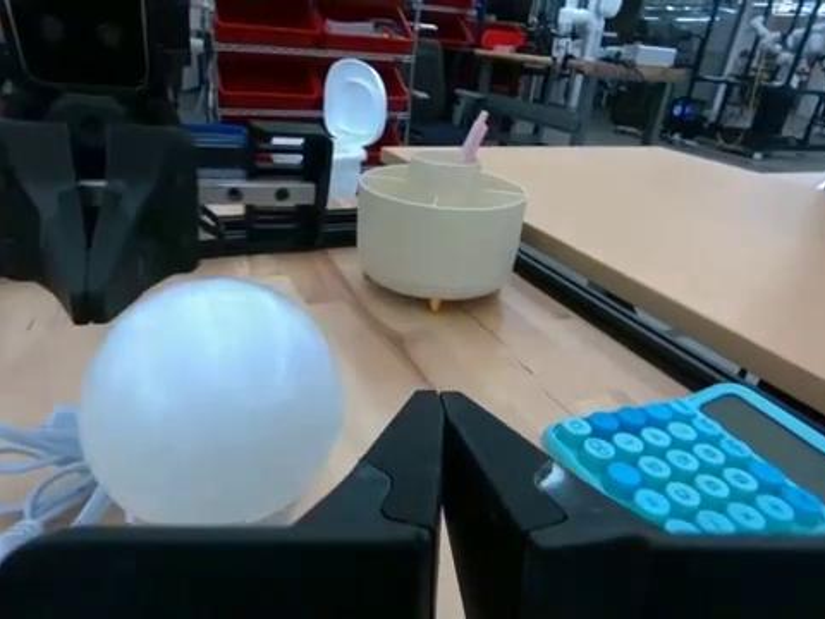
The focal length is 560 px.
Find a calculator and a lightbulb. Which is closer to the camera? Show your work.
Calculator: at (705, 461), depth: about 29.2 cm
Lightbulb: at (208, 415), depth: about 10.7 cm
Compare the depths: 10.7 < 29.2
Closer: lightbulb
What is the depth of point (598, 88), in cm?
364.9
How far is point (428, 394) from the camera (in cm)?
10.4
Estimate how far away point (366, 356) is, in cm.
41.3
